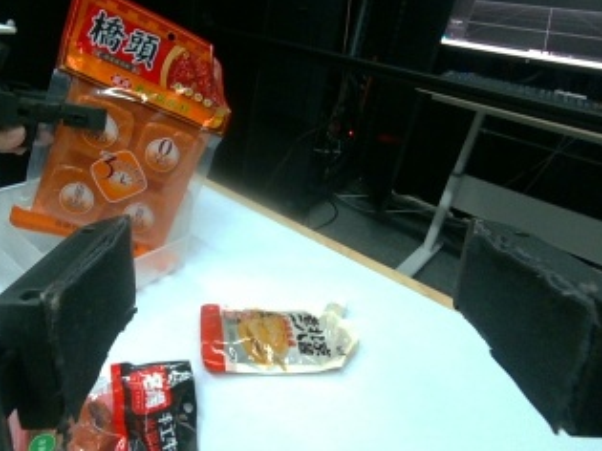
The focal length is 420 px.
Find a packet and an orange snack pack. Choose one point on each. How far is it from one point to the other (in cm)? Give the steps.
Packet: pixel (264, 341), depth ~ 40.1 cm
Orange snack pack: pixel (140, 71), depth ~ 42.6 cm
Gap in the image plane ~ 29.8 cm
Depth gap = 42.6 - 40.1 = 2.5 cm
Distance = sqrt(gap in the image plane**2 + depth gap**2) = sqrt(29.8**2 + 2.5**2) = 29.9 cm
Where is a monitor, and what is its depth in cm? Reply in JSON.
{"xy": [576, 29], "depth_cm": 127.3}
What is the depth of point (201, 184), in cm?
48.4
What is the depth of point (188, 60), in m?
0.440
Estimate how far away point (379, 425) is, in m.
0.356
